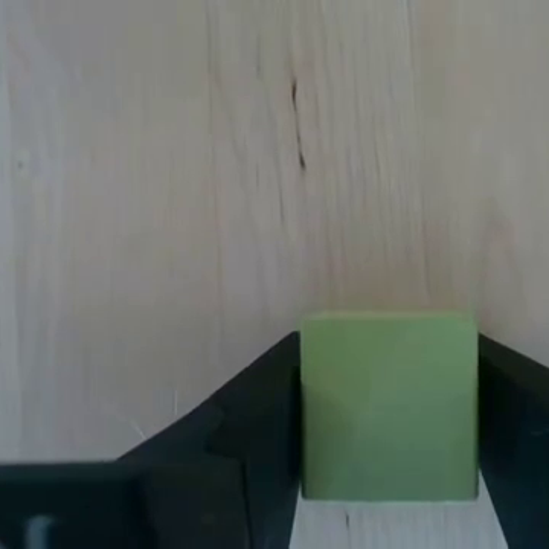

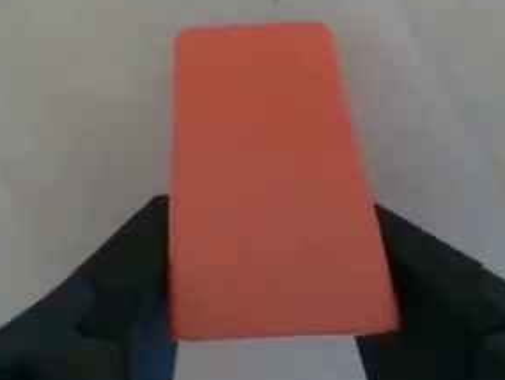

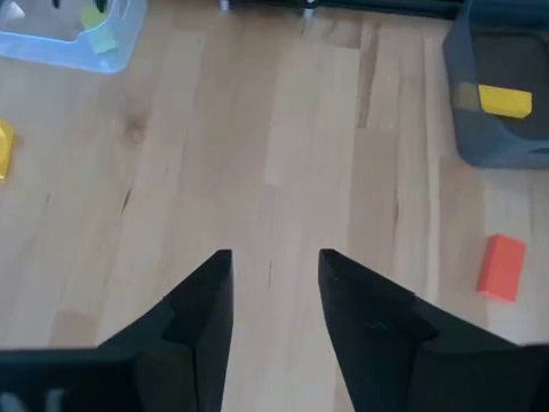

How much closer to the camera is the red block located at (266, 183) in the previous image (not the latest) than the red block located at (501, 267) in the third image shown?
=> 0.275 meters
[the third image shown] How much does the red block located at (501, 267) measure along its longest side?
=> 0.064 meters
